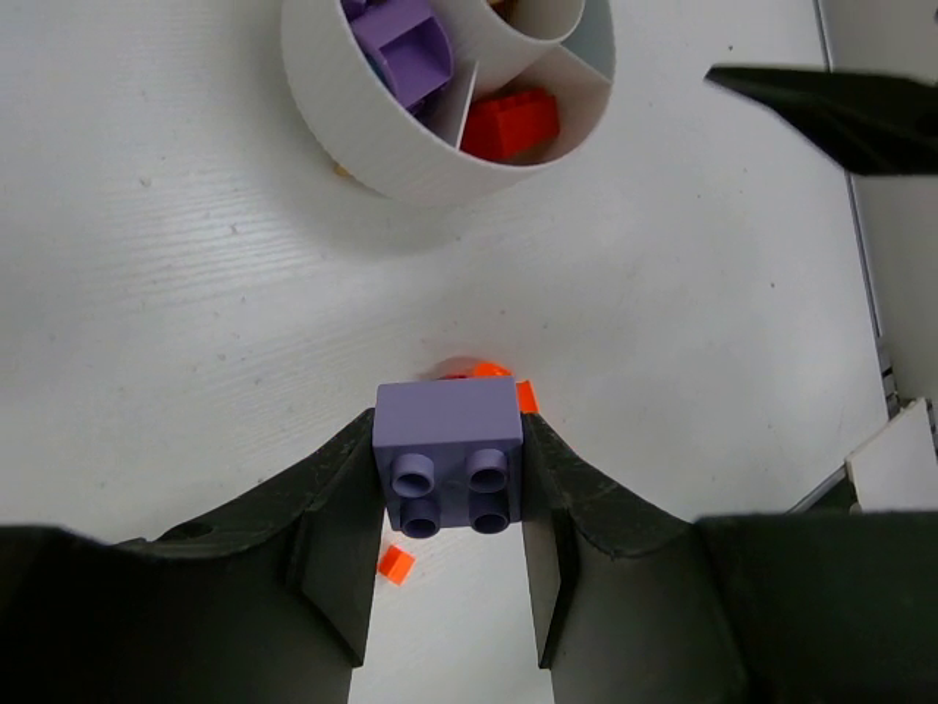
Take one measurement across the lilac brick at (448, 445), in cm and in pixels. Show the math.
Physical size ≈ 3.5 cm
Edge pixels: (443, 380), (455, 526)
Apparent size = sqrt((455 - 443)^2 + (526 - 380)^2) = 146 px
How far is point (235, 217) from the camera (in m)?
0.276
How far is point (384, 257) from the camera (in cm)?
31.8
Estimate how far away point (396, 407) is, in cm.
12.9
